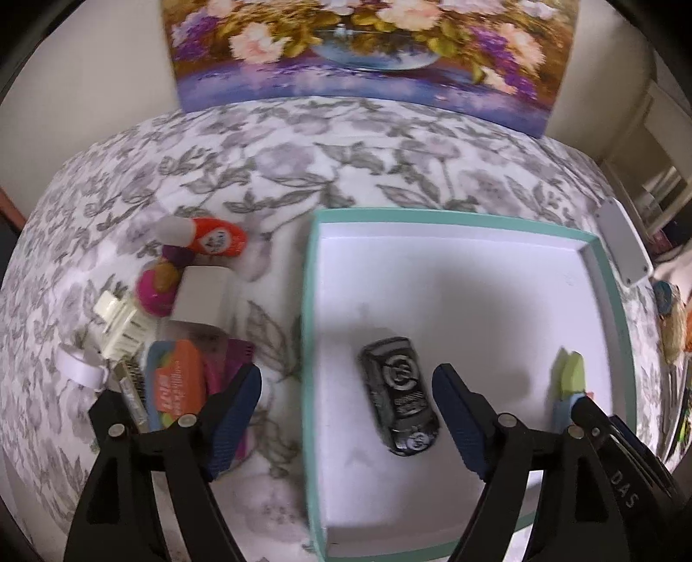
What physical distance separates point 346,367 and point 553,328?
0.580 feet

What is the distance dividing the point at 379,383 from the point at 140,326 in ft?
0.587

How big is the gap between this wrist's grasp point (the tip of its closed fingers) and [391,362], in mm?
26

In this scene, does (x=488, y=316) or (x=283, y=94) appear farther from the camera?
(x=283, y=94)

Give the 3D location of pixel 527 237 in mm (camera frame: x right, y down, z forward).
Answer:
(165, -54, 195)

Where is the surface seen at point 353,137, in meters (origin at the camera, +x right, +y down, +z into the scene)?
(0.009, -0.175, 0.253)

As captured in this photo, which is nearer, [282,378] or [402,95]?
[282,378]

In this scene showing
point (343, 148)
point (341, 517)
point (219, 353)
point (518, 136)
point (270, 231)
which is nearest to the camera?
point (341, 517)

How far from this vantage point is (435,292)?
183 mm

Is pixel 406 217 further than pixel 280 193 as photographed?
No

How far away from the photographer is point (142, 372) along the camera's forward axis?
159 millimetres

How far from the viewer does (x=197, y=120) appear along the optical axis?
11.30 inches

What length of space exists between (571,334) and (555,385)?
52 millimetres

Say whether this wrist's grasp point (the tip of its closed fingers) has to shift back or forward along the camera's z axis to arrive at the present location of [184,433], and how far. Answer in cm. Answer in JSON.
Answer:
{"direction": "back", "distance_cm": 6.8}

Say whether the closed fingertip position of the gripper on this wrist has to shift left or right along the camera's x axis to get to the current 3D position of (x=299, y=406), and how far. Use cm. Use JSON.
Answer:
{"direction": "left", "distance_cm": 2.9}

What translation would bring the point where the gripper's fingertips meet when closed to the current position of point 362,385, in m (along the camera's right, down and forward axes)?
(0.011, 0.021, 0.030)

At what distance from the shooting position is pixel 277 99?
11.69 inches

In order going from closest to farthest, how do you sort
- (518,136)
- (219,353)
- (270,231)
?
(219,353), (270,231), (518,136)

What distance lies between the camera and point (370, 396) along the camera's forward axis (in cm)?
15.7

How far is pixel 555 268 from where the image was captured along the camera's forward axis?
0.195 metres

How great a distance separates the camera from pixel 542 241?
19.7 cm

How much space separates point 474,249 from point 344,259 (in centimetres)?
10.7

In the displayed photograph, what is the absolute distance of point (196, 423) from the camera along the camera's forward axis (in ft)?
0.220

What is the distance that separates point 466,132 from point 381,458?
0.364m

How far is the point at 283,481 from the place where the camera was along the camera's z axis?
13.8 centimetres

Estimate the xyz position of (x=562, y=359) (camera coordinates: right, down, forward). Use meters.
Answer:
(0.182, 0.053, 0.163)

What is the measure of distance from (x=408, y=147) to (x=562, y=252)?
19.7 centimetres
